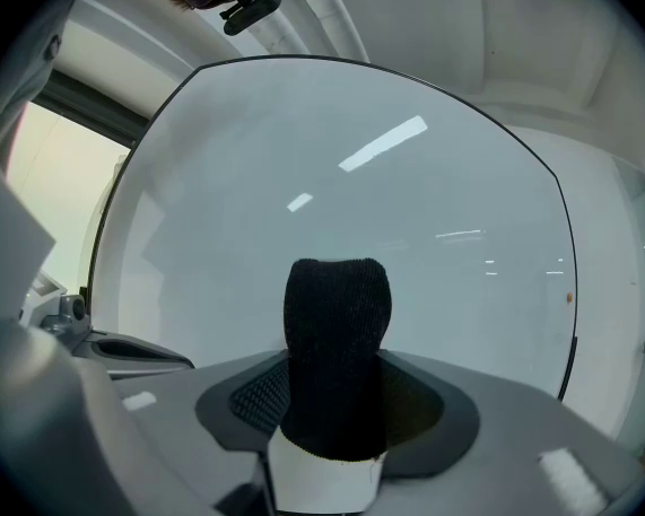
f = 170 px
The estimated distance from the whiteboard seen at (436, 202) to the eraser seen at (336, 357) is 22.9 cm.
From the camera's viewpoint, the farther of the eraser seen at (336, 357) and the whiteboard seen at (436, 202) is the whiteboard.
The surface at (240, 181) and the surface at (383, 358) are 23.0 cm apart.
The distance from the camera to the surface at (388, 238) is 18.4 cm.
